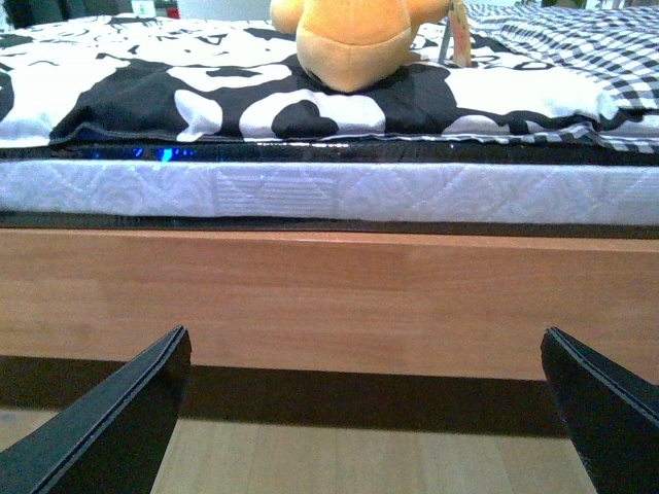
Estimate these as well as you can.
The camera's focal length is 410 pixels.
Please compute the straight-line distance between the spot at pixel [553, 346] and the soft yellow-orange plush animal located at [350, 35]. Estimated: 31.5 cm.
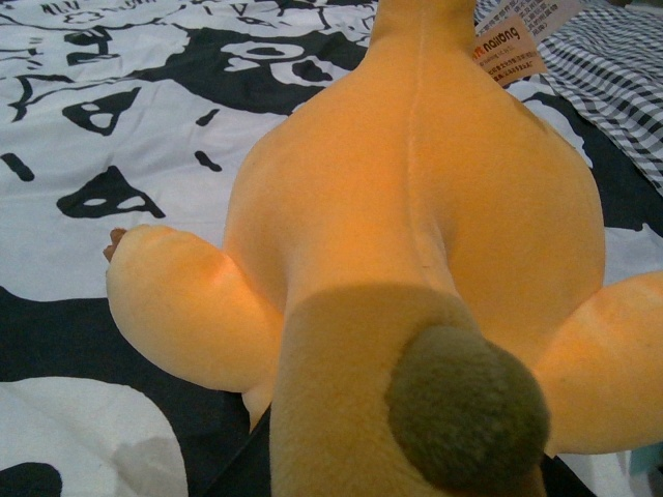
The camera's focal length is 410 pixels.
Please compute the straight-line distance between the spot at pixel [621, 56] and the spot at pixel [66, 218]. Estimated: 71.1 cm.
